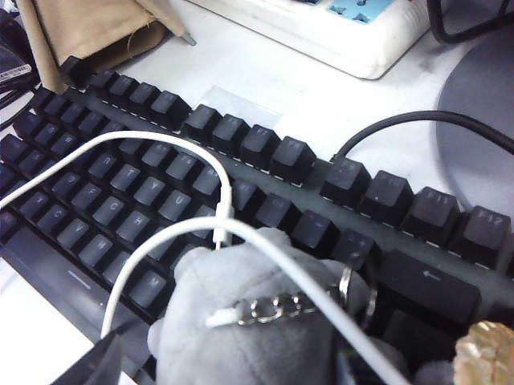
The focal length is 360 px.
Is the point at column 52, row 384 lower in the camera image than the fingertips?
Yes.
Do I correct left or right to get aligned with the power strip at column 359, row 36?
Pretty sure it's right.
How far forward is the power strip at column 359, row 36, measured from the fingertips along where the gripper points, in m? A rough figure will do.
Around 0.18 m forward.
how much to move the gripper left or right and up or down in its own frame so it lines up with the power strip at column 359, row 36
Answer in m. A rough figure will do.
Move the gripper 0.07 m right and 0.05 m up.
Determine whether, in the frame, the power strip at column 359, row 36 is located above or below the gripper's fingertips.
In the frame, the power strip at column 359, row 36 is above the gripper's fingertips.
